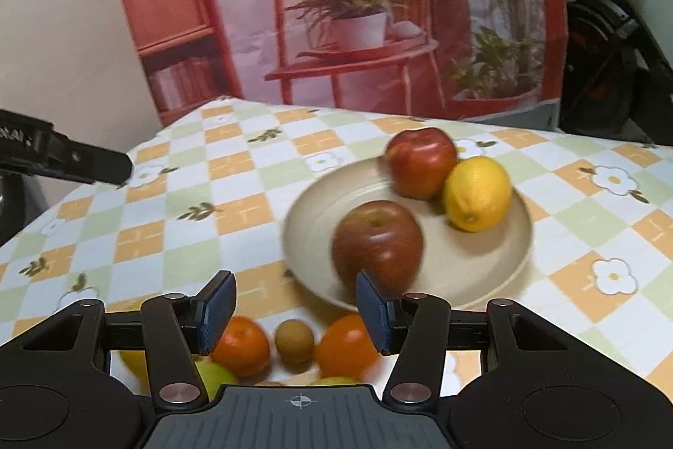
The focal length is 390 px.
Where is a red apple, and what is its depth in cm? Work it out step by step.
Location: (420, 158)
Endpoints: (417, 129), (426, 199)
Size in the image = sqrt((426 - 417)^2 + (199 - 129)^2) = 71 px
Actual size ≈ 6.0 cm
Distance from the camera = focal length * actual size / size in the image = 390 * 6.0 / 71 = 33.0 cm
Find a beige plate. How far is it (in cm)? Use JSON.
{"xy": [464, 268], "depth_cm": 26.1}
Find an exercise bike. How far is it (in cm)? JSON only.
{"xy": [608, 92], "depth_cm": 94.7}
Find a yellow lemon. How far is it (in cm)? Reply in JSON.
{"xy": [476, 191], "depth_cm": 26.2}
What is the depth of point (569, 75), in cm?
108.2
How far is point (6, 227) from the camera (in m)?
0.95
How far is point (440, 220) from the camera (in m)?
0.31
